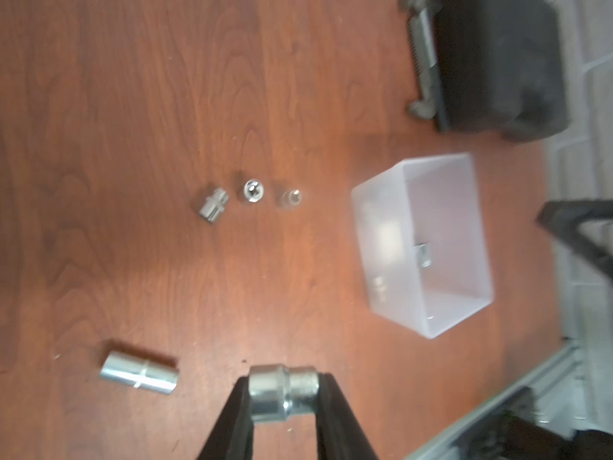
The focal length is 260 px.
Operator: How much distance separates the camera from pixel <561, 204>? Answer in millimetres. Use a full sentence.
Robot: Pixel <561, 204> appears at a camera distance of 180 mm.
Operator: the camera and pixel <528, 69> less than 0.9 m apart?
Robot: yep
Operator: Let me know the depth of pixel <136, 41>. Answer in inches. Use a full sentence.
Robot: Measured from the camera, pixel <136, 41> is 7.6 in away.
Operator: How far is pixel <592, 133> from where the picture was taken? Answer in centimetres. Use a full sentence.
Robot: The distance between the lens and pixel <592, 133> is 52.9 cm.
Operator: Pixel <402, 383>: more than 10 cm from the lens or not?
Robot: yep
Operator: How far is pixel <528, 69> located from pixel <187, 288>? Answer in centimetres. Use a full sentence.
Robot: A string stretched from pixel <528, 69> to pixel <187, 288> would measure 50.6 cm.
